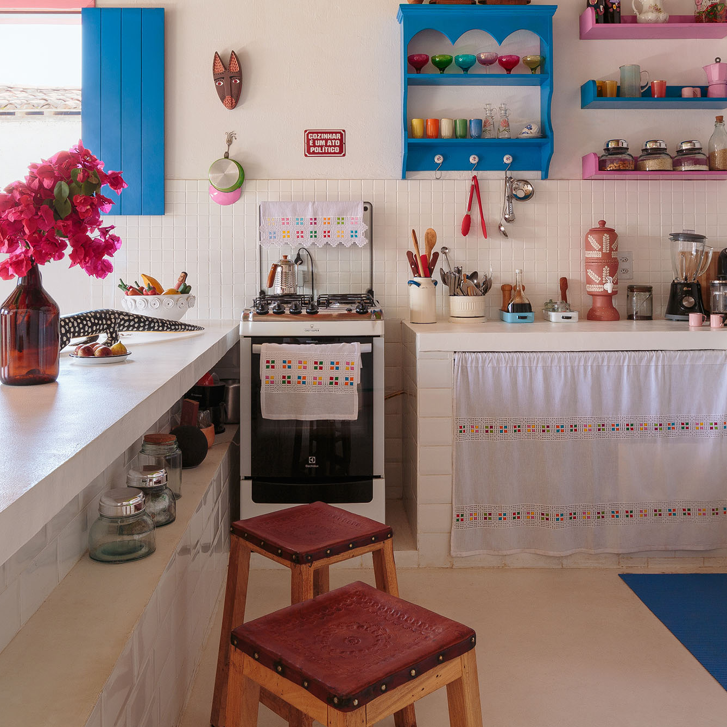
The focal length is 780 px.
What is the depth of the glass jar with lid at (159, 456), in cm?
215.4
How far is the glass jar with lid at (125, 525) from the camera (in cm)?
179.9
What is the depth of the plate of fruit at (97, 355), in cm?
215.4
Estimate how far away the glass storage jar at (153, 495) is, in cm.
198.6
